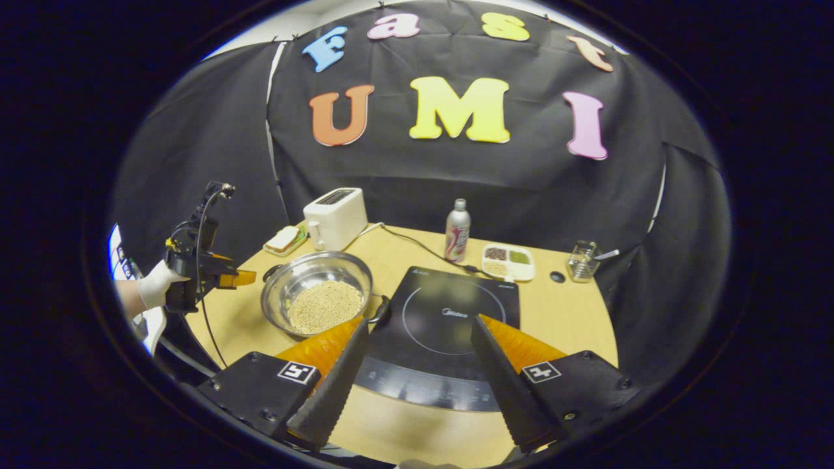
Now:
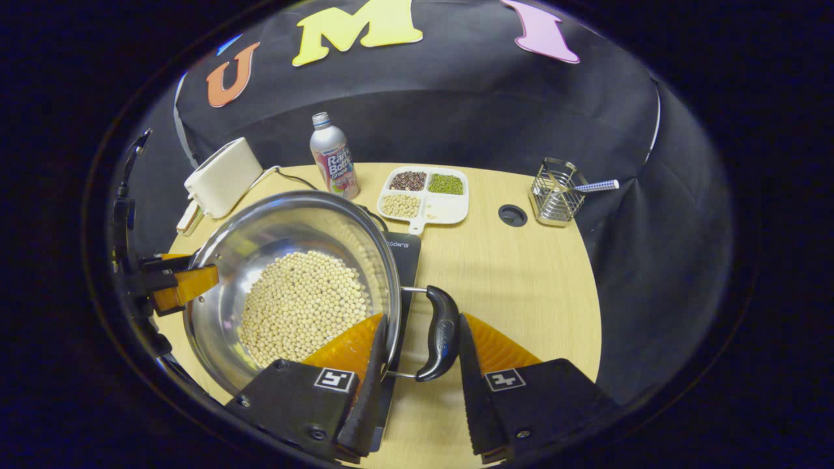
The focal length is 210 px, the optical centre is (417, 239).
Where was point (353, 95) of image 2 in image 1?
[458, 183]
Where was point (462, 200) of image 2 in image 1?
[529, 267]
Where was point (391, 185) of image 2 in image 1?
[486, 255]
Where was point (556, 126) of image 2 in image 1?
[585, 215]
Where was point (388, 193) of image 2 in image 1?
[486, 260]
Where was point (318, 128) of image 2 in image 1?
[458, 210]
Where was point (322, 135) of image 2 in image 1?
[460, 215]
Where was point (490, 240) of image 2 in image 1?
[546, 290]
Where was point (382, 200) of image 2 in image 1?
[484, 265]
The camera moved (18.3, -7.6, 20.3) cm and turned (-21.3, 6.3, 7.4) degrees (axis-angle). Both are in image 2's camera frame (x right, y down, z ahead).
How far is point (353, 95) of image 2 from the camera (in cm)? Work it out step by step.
Same point in image 1: (458, 183)
Lens distortion: too large to triangulate
Depth by eye ≈ 37.8 cm
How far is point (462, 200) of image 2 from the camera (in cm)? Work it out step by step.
Same point in image 1: (529, 267)
Lens distortion: too large to triangulate
Depth by eye ≈ 35.7 cm
